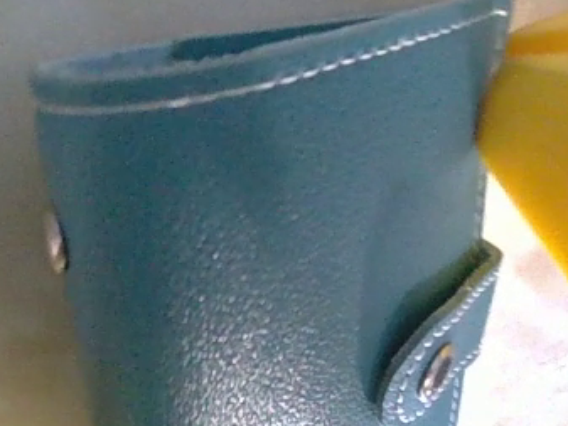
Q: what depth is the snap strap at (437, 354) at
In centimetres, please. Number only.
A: 10.1
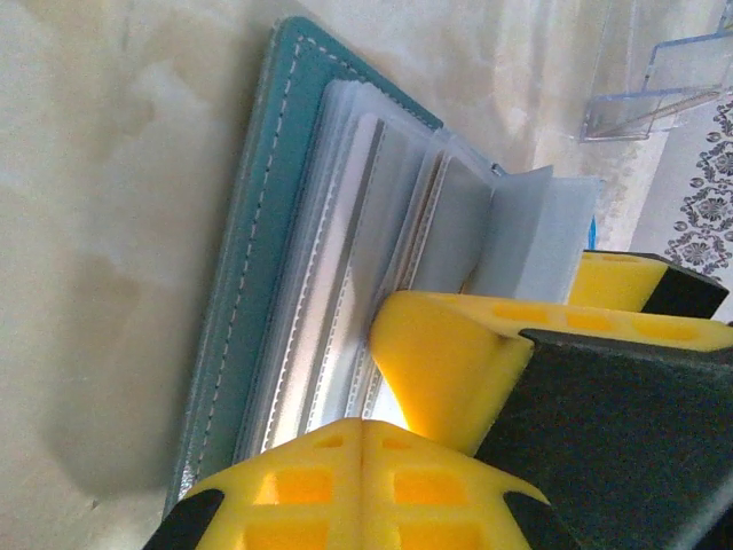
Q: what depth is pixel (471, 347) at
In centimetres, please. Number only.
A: 7.6
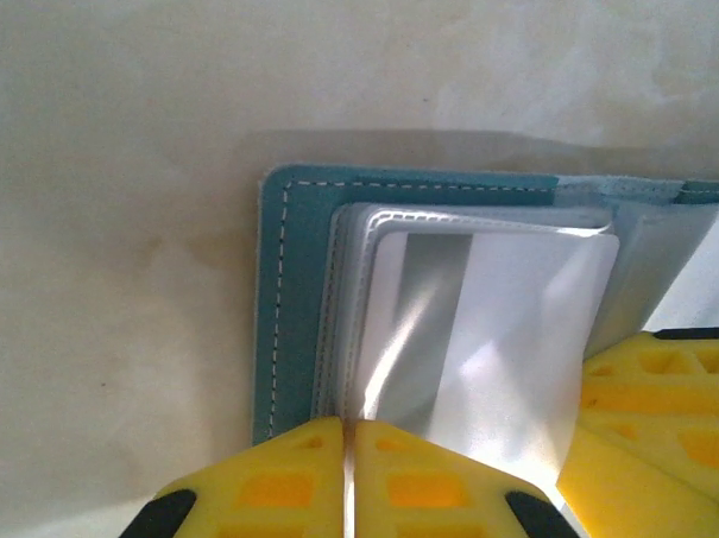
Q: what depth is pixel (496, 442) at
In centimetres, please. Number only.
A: 11.3
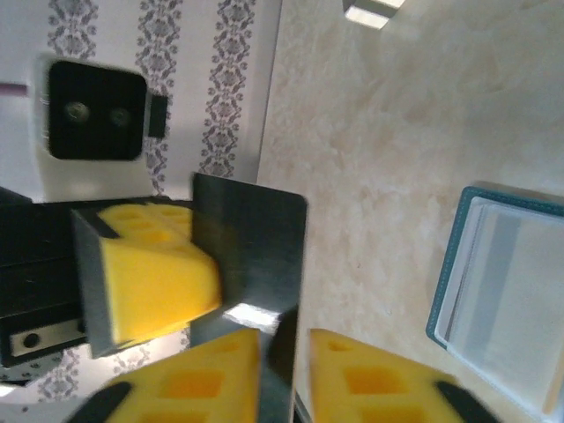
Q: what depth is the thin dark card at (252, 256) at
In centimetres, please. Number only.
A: 9.4
